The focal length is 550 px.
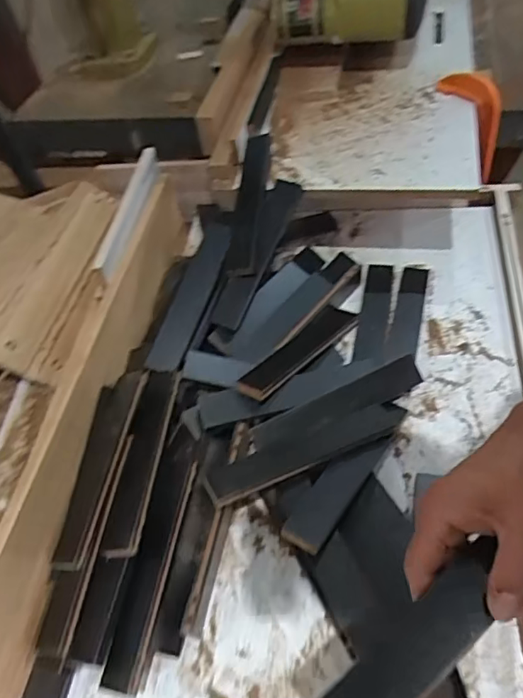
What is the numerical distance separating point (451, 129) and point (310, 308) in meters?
0.348

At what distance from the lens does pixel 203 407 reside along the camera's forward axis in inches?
25.59

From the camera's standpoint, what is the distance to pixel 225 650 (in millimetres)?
542

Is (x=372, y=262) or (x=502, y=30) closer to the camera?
(x=372, y=262)

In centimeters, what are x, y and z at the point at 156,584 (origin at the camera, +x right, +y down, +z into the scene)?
(-10.5, 23.6, 55.4)

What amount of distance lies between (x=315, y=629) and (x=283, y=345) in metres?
0.333

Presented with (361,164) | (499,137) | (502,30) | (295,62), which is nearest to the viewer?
(361,164)

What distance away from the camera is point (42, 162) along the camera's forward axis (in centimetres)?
118.5

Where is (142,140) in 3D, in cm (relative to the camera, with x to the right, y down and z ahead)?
(-23.1, -40.4, 107.0)

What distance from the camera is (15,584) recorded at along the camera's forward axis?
0.519 meters

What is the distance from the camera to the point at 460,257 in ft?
2.781

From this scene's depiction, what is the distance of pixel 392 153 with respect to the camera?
0.808 m

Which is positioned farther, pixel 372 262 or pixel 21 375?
pixel 372 262

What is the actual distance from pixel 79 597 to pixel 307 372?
0.353 metres

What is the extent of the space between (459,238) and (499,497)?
0.599 metres

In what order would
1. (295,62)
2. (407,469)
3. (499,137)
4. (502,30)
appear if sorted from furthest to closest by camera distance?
1. (502,30)
2. (295,62)
3. (499,137)
4. (407,469)

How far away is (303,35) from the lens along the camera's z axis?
937mm

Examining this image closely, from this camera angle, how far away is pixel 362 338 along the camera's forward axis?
2.532 feet

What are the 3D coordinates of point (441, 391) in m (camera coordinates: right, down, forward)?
(0.228, 0.053, 0.702)

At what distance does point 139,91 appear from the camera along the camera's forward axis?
1.091 metres

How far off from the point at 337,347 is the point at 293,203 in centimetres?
22.0

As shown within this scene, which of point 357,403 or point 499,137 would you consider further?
point 499,137
